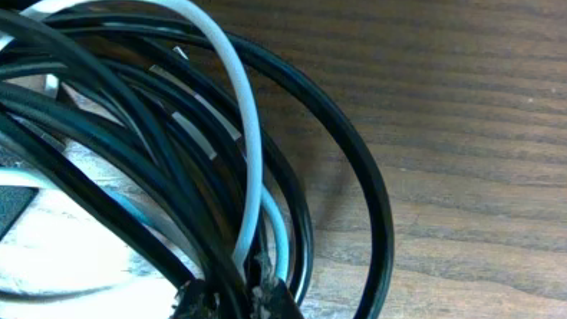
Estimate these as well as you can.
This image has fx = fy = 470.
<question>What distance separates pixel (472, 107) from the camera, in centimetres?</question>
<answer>12.4 cm</answer>
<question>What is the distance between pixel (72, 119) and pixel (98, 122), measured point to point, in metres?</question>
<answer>0.005 m</answer>
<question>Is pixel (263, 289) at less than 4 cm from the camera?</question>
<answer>Nope</answer>
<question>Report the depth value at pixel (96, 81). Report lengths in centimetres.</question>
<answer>9.3 cm</answer>
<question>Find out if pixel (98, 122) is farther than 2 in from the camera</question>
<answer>Yep</answer>
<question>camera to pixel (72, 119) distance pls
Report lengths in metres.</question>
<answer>0.089 m</answer>
